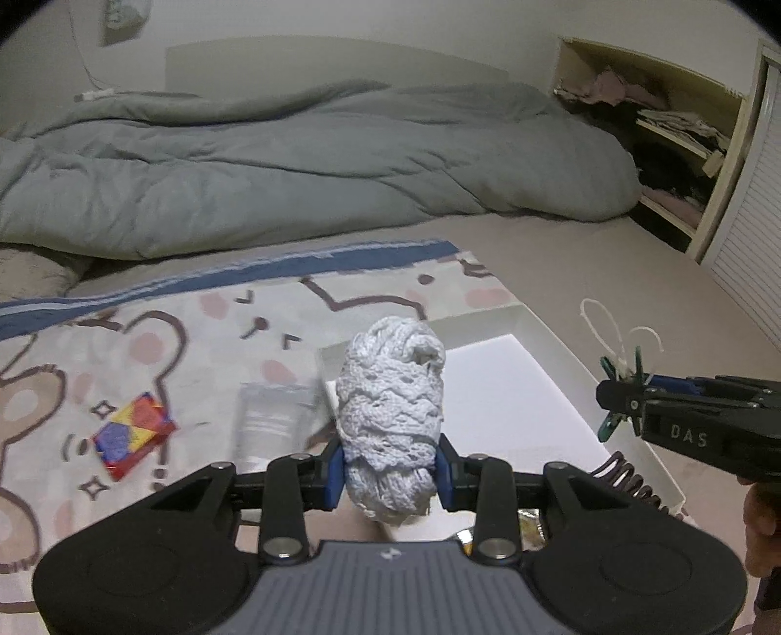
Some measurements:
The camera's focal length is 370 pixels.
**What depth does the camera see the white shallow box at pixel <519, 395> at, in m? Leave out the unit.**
0.405

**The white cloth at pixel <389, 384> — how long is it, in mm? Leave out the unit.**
82

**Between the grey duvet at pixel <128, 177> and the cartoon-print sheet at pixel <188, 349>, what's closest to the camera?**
cartoon-print sheet

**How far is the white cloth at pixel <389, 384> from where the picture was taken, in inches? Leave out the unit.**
5.2

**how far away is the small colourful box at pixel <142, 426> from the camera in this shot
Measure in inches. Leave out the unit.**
11.9

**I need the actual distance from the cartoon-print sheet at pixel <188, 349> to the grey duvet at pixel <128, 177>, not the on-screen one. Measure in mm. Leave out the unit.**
408

